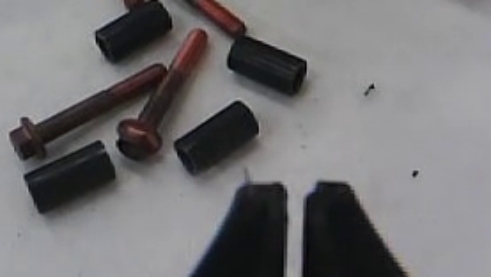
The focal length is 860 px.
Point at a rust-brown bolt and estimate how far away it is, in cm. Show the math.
Position in the image: (29, 141)
Edges: (13, 144), (156, 86)
Size in pixels = √((156 - 13)² + (144 - 86)²) = 154 px
True size ≈ 6.6 cm
Depth = focal length · true size / size in pixels = 860 · 6.6 / 154 = 36.9 cm
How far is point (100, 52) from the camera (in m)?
0.411
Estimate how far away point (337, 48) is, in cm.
40.9
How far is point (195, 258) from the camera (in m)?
0.338
